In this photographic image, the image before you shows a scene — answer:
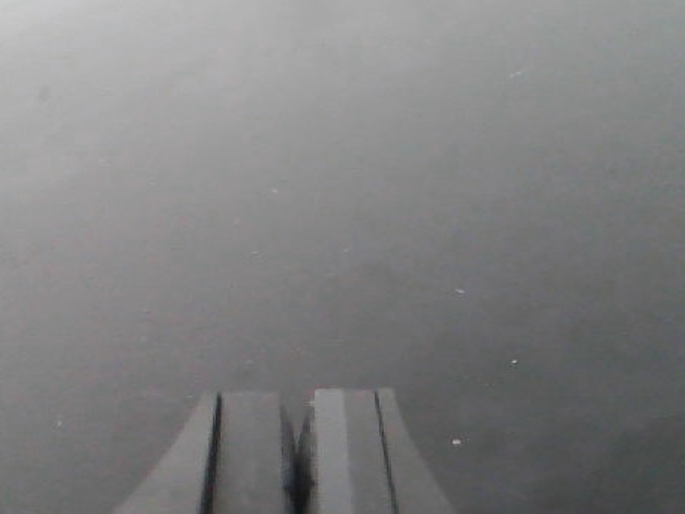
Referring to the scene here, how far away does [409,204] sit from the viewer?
35.7 centimetres

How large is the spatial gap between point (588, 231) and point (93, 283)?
23.2 cm

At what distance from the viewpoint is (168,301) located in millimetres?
340

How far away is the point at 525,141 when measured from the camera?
37.6 cm

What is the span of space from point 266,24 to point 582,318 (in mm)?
369

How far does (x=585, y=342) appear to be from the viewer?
0.28m

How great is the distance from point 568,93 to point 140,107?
0.904 ft

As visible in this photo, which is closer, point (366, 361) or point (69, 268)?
point (366, 361)

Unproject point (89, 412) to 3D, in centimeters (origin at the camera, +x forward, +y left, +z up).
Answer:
(29.7, 10.3, -6.4)

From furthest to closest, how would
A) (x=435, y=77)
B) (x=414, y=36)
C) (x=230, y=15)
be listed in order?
1. (x=230, y=15)
2. (x=414, y=36)
3. (x=435, y=77)

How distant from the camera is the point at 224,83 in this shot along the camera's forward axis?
0.50 m

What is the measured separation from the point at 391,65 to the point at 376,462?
15.74 inches

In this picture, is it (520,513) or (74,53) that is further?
(74,53)

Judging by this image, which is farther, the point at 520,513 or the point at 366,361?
the point at 366,361

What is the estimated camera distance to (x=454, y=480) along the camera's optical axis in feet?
0.80

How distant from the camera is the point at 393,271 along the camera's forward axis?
324mm

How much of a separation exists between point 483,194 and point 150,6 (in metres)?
0.42

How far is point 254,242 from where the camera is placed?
360mm

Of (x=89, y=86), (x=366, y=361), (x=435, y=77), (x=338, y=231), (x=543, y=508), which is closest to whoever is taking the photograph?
(x=543, y=508)

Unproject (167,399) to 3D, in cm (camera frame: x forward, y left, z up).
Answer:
(29.4, 7.1, -5.7)

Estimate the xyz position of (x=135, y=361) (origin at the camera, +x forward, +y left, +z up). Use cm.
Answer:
(31.4, 8.9, -4.5)

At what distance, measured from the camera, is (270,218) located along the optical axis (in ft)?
1.22

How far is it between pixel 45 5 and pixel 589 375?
0.65 meters
